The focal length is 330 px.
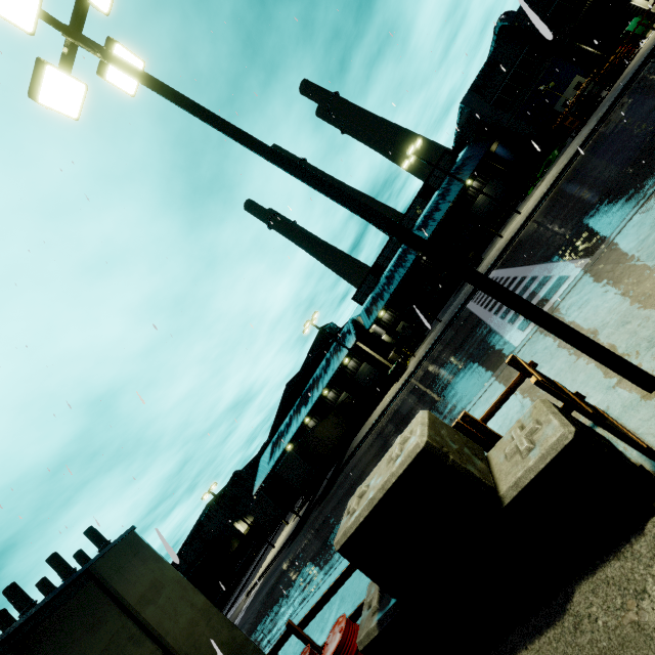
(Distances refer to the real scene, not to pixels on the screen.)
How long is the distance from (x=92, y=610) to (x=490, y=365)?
10853mm

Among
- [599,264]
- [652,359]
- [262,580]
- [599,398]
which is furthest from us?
[262,580]

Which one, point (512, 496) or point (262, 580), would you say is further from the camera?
point (262, 580)

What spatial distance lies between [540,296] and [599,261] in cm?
297

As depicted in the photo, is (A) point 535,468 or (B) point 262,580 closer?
(A) point 535,468

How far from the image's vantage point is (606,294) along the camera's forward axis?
5949 millimetres

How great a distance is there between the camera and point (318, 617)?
901 cm

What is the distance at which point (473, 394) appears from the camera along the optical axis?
991cm

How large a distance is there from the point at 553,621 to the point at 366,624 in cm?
230

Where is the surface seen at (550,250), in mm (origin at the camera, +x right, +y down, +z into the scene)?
(8326, -2890, 12250)

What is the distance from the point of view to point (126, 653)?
5559mm

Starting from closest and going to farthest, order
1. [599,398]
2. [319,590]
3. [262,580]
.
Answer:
[599,398]
[319,590]
[262,580]

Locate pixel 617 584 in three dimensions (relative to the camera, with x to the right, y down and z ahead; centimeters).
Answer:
(259, 229, 292)

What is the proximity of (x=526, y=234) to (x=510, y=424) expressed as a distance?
16.5 metres

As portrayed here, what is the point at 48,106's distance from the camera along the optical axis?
561 centimetres

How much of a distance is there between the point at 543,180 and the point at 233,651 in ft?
108

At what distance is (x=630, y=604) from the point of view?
8.98 ft

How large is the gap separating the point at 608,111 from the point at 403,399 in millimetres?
20739

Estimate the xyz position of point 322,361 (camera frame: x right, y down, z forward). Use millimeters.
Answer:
(-580, 4318, 41250)

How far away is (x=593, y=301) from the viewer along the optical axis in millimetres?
6227

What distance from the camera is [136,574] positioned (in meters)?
6.37

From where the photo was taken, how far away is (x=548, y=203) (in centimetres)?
1886

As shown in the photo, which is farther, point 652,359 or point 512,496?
point 652,359
